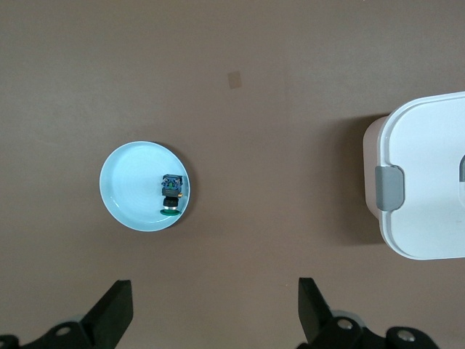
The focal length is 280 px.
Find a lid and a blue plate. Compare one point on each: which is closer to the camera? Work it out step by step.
Lid: pixel (420, 189), depth ≈ 39.1 cm
Blue plate: pixel (133, 172), depth ≈ 57.2 cm
Compare the depths: 39.1 < 57.2
Closer: lid
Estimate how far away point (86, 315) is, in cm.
11.6
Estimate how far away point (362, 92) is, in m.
0.520
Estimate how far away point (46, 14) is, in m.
0.530
